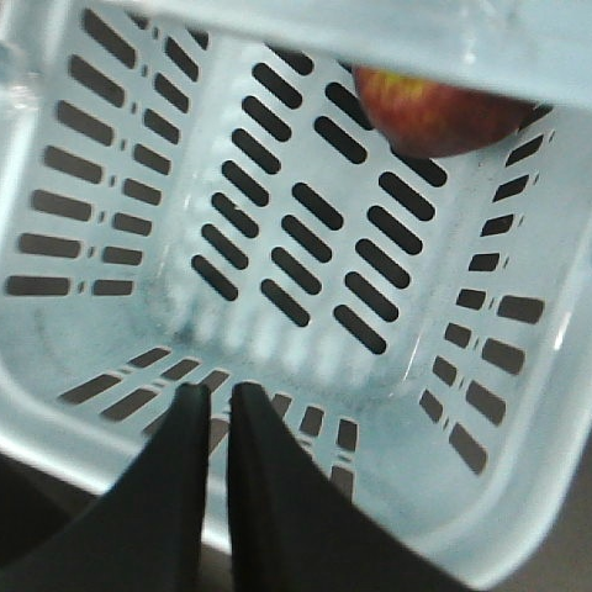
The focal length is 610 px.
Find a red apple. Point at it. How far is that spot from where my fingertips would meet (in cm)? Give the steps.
Where the fingertips would meet: at (229, 429), depth: about 12.0 cm
Red apple: at (428, 120), depth: about 25.5 cm
Forward = object depth - fingertip depth = 25.5 - 12.0 = 13.5 cm
Right of the fingertips: about 8.3 cm
Down from the fingertips: about -9.6 cm
Total distance = sqrt(forward^2 + right^2 + down^2) = sqrt(13.5^2 + 8.3^2 + (-9.6)^2) = 18.5 cm
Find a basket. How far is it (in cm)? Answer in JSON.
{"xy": [195, 212], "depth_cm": 33.2}
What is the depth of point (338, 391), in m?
0.328
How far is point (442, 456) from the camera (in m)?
0.229
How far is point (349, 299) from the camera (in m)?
0.326
